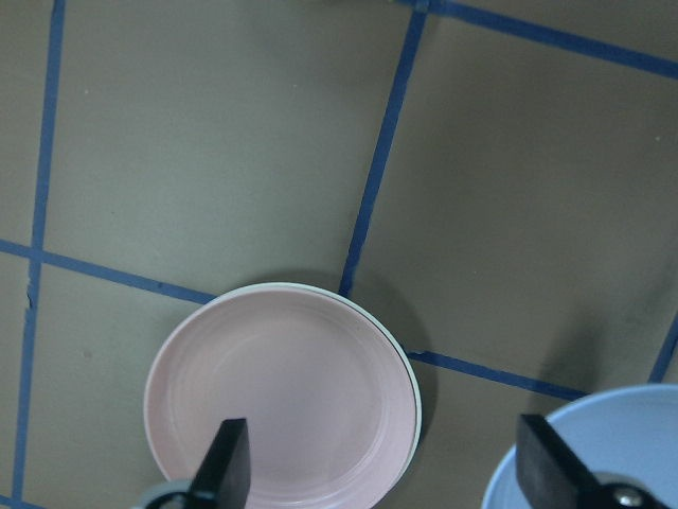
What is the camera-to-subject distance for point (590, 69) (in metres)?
0.329

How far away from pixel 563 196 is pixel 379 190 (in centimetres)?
13.0

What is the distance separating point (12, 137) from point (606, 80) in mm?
431

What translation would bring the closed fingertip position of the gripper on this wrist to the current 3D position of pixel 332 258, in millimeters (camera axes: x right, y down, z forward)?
(-20, -56, 214)

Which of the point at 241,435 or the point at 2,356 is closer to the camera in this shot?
the point at 241,435

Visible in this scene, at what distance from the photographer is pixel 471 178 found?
13.87 inches

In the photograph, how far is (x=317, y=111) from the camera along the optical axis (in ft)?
1.146

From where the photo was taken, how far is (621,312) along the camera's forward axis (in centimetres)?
36.7

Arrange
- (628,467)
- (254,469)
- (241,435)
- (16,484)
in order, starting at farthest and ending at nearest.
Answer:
(16,484)
(254,469)
(628,467)
(241,435)

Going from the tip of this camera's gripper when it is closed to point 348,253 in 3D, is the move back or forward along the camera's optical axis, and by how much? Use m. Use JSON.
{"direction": "forward", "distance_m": 0.212}

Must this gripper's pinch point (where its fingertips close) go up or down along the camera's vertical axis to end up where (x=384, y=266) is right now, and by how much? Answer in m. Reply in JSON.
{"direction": "up", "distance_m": 0.050}

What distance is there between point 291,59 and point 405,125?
0.300ft

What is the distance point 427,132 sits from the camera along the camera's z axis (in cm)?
34.7

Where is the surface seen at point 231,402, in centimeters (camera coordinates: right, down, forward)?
(-9.1, 12.0, 40.5)

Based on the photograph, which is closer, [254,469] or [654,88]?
[654,88]

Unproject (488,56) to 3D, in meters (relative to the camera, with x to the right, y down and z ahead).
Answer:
(0.099, -0.135, 0.332)

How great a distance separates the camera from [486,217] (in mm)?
358

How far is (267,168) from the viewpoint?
0.362 metres

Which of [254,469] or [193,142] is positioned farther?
[254,469]

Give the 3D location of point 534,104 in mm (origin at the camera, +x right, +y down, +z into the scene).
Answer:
(132, -104, 337)

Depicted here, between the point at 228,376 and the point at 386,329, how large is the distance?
13.4cm

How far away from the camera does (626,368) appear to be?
14.83 inches

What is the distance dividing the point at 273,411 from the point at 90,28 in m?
0.320

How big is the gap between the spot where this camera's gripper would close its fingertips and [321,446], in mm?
267

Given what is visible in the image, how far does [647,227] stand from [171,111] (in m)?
0.353

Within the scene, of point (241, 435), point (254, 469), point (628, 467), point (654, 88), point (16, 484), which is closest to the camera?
point (241, 435)

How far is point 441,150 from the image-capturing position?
0.349 meters
